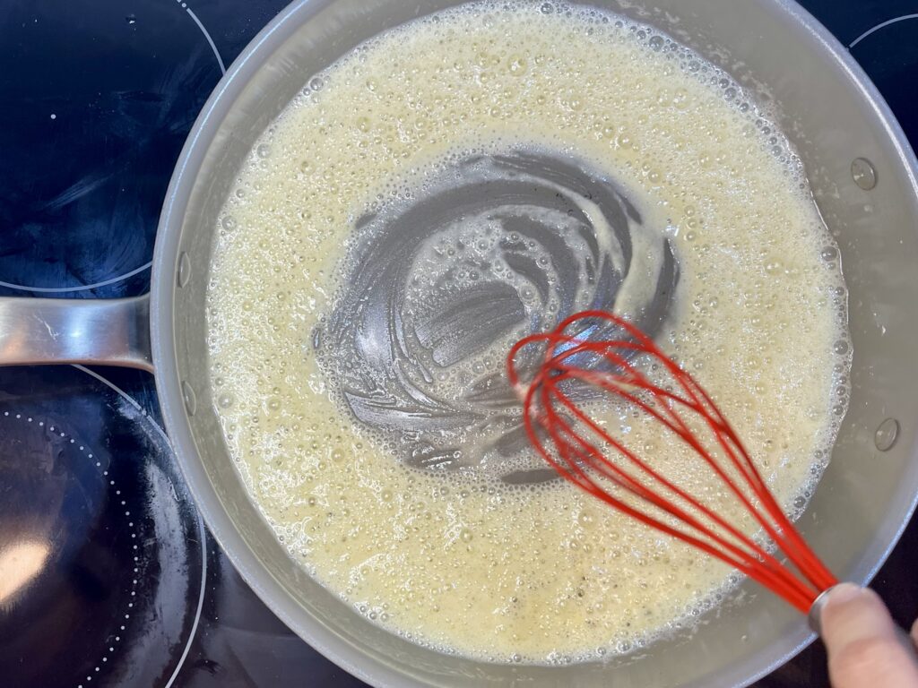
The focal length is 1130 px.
**Question:** distance camera the red whisk
**Answer:** Approximately 42cm.

**Question:** Can I get the width of the red whisk?
**Answer:** Something like 5cm.

